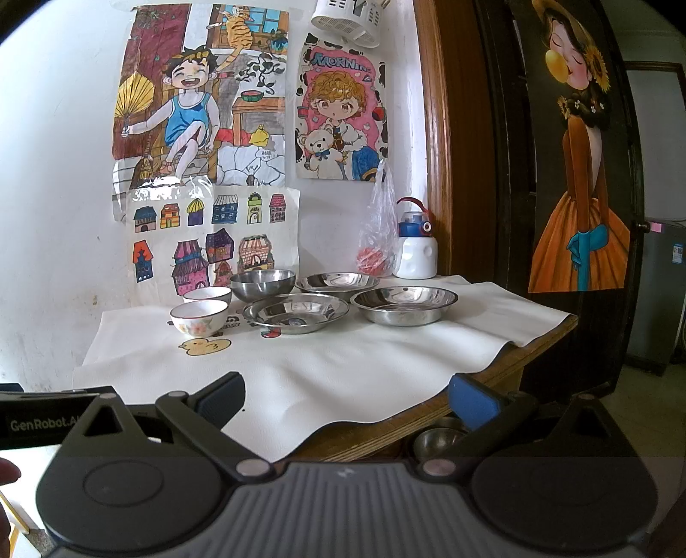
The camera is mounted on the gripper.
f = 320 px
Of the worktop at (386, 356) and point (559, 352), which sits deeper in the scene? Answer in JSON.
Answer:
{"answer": "point (559, 352)"}
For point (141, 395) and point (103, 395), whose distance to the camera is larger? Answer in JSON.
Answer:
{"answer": "point (141, 395)"}
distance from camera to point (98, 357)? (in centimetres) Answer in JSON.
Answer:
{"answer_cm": 33.5}
